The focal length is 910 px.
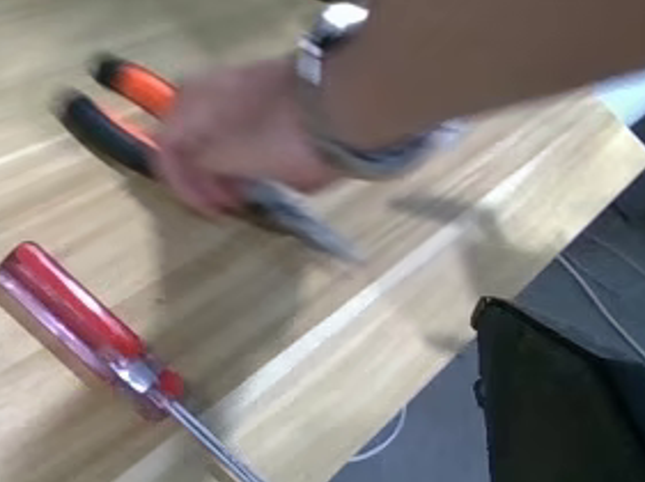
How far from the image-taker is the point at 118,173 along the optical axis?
407mm

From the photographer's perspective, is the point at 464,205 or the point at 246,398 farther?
the point at 464,205

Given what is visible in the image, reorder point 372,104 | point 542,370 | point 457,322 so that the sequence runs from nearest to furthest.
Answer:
point 542,370, point 372,104, point 457,322

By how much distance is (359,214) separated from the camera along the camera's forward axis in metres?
0.48

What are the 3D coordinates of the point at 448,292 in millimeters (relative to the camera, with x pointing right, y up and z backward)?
(63, -27, -484)

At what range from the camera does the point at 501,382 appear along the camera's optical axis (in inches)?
4.81

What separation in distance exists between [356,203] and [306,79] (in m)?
0.17

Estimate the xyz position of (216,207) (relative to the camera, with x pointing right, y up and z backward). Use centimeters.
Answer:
(-5.0, 1.6, -42.1)

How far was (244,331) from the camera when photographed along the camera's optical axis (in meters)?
0.40

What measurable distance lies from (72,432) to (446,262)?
0.24 meters

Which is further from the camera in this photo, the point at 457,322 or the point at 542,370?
the point at 457,322

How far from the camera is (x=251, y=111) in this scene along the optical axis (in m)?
0.35

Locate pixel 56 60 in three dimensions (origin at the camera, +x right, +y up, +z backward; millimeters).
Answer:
(-129, 88, -426)

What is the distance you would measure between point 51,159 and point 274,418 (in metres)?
0.15

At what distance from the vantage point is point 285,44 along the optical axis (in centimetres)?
53.4

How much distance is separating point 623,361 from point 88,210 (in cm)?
30.8

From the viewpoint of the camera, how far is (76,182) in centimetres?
39.1

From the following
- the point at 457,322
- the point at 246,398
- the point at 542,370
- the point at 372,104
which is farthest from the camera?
the point at 457,322

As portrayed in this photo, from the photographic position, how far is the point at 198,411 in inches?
14.09

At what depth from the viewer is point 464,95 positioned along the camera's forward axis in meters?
0.27

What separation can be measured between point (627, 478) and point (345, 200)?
15.27 inches
